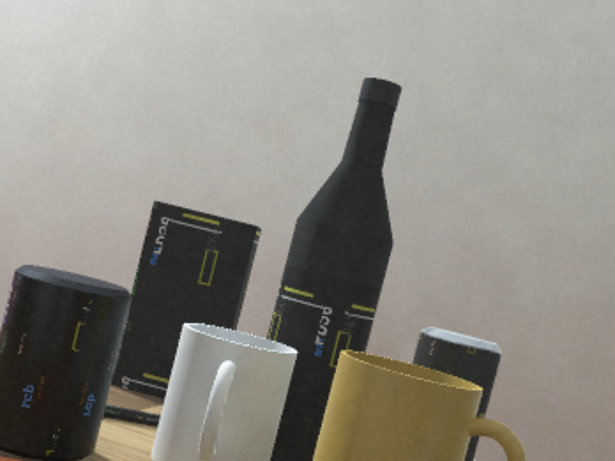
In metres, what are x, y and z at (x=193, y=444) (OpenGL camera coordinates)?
(-0.074, -0.138, -0.530)

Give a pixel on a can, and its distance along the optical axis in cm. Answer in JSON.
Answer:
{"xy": [53, 364], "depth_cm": 48.4}

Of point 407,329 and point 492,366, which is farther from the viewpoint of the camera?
point 407,329

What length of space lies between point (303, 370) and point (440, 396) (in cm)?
17.9

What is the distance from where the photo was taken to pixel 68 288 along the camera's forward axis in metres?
0.486

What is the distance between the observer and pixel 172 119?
1182mm

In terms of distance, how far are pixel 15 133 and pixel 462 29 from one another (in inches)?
25.61

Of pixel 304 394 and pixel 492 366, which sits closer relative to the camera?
pixel 492 366

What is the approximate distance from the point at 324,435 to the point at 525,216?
0.688 metres

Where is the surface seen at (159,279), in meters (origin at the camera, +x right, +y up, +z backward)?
(-0.137, -0.046, -0.770)

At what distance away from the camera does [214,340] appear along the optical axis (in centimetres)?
53.4

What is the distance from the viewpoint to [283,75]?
115.8cm

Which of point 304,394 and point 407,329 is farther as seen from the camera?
point 407,329

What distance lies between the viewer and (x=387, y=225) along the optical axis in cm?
62.7

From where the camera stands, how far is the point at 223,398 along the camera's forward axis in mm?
496

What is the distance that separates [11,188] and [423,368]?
0.881m

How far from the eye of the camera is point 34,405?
48.2cm

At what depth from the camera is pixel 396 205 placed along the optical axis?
1114 millimetres
